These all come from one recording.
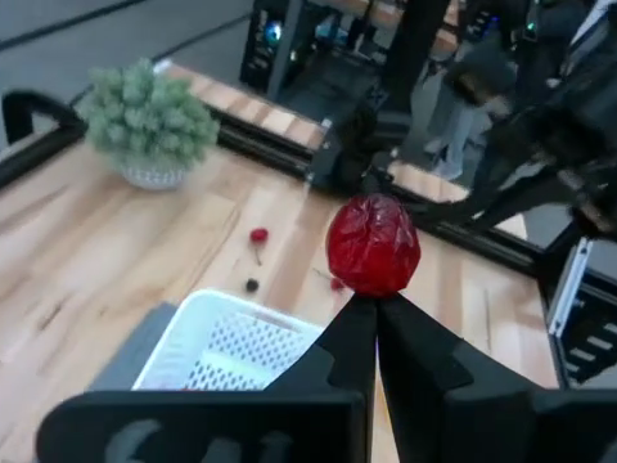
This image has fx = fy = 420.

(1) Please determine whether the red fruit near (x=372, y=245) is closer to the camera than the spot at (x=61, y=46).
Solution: yes
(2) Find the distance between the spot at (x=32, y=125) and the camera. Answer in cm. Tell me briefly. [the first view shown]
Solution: Somewhere near 58.3 centimeters.
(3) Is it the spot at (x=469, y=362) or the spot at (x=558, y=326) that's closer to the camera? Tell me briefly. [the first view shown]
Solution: The spot at (x=469, y=362), by the look of it.
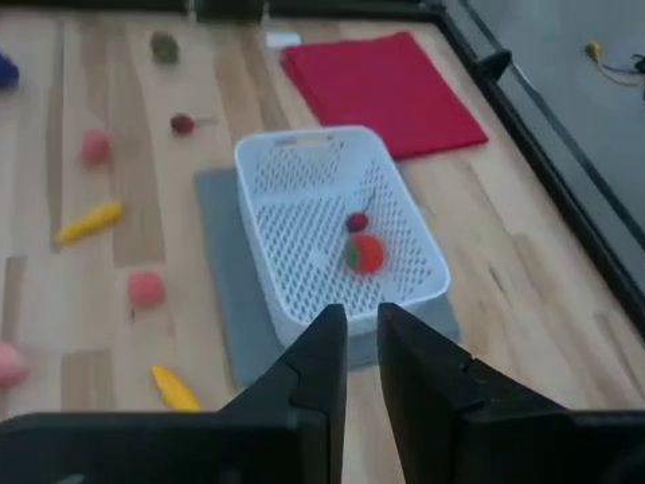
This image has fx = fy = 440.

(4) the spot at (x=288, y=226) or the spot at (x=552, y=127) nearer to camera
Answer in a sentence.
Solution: That's the spot at (x=288, y=226).
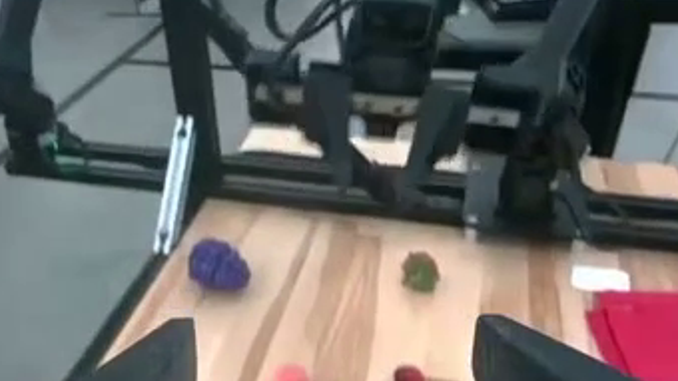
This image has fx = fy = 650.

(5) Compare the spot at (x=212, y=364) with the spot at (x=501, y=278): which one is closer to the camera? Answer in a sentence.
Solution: The spot at (x=212, y=364) is closer.
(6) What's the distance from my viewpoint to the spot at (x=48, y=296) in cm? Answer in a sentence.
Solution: The spot at (x=48, y=296) sits about 181.7 centimeters away.
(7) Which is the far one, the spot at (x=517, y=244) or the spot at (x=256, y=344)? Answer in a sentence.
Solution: The spot at (x=517, y=244) is more distant.
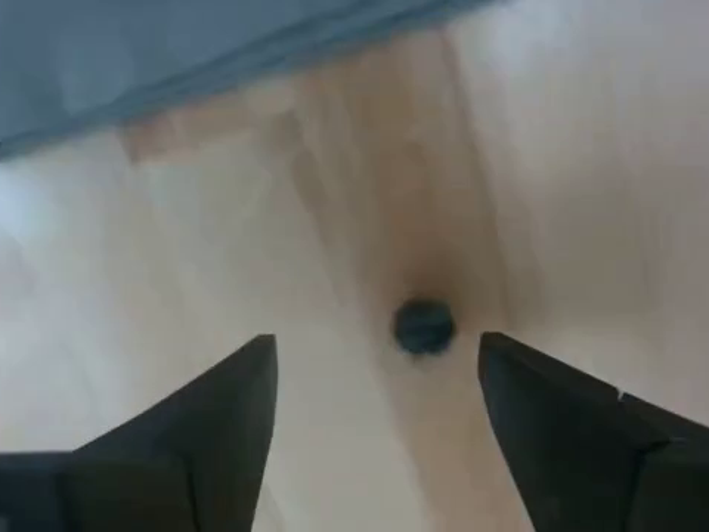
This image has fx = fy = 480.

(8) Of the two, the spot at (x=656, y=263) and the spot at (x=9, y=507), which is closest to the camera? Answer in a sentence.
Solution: The spot at (x=9, y=507) is closer.
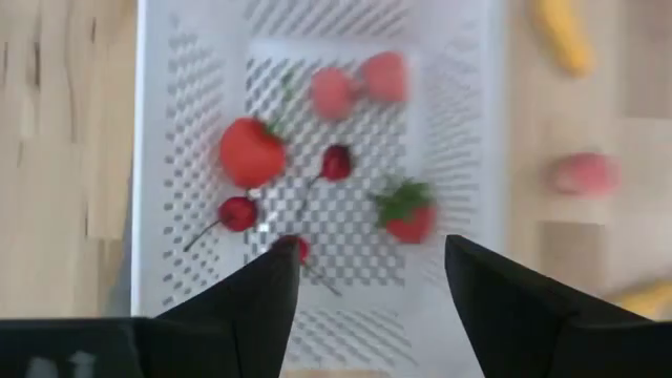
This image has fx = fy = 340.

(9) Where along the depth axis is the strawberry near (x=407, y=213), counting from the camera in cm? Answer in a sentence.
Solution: I'd estimate 19.2 centimeters.
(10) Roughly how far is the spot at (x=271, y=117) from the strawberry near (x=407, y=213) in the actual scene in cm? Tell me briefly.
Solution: Around 10.7 centimeters.
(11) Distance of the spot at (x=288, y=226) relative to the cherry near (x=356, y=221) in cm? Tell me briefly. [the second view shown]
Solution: roughly 7.3 centimeters
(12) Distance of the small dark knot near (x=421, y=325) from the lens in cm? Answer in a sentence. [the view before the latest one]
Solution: The small dark knot near (x=421, y=325) sits about 12.0 centimeters away.
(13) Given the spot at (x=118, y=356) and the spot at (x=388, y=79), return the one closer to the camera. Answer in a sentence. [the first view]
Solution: I'd say the spot at (x=118, y=356).
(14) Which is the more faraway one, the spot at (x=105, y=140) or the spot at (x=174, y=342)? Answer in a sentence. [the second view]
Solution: I'd go with the spot at (x=105, y=140).
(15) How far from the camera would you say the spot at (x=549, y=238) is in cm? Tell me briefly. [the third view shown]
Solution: 69.8 centimeters or so.
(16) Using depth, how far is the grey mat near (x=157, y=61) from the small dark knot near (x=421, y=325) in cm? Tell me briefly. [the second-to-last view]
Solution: 8.6 centimeters
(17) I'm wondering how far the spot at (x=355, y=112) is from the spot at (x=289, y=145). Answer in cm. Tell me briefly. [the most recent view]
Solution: Roughly 4.8 centimeters in a straight line.
